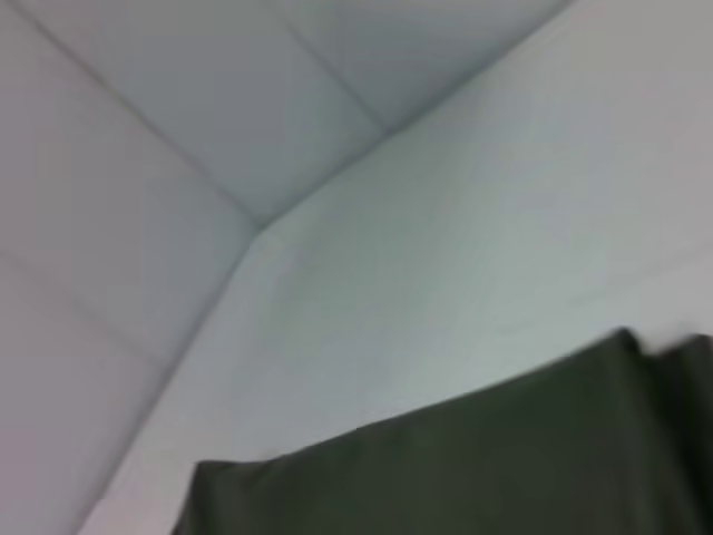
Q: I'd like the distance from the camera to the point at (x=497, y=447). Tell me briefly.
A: In this image, the depth of the point at (x=497, y=447) is roughly 42.3cm.
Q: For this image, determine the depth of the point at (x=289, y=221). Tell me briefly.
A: The point at (x=289, y=221) appears at a camera distance of 124.6cm.
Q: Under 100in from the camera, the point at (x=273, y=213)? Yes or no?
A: yes
